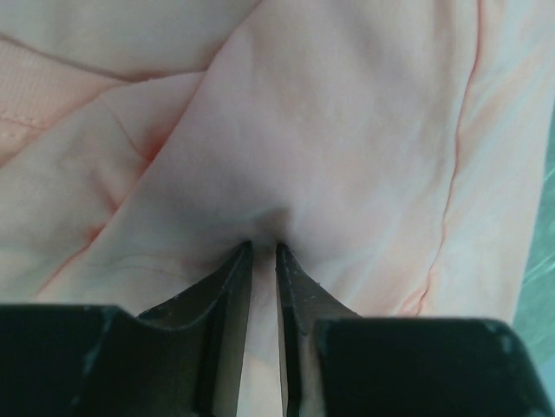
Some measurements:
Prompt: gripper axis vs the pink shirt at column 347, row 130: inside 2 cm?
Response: no

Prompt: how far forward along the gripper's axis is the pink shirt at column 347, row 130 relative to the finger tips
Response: 3.0 cm ahead.

